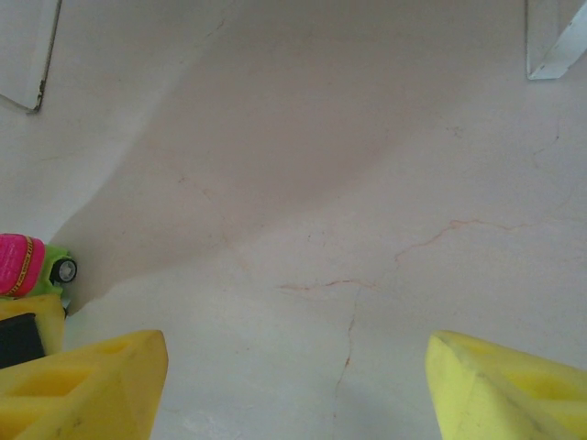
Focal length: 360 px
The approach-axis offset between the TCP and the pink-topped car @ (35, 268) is 7.9 cm.
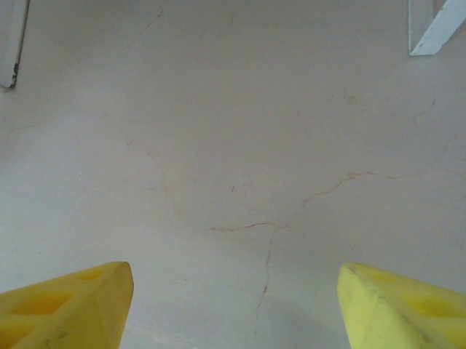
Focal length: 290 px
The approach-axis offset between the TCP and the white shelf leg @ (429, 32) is 7.8 cm.
